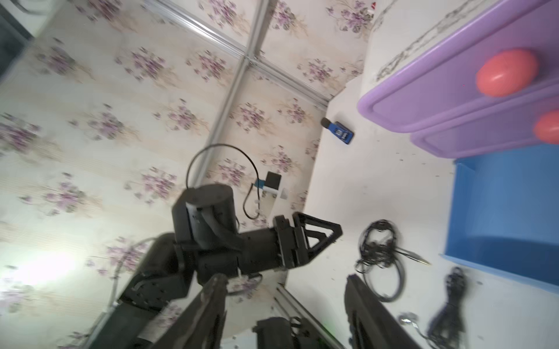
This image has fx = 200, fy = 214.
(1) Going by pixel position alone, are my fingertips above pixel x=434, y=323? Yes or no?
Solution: yes
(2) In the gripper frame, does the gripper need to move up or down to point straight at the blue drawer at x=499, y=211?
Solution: down
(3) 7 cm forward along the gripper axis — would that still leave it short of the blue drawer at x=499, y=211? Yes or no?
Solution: yes
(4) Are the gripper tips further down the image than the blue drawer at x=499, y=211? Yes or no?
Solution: yes
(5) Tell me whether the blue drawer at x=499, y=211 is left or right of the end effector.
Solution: right
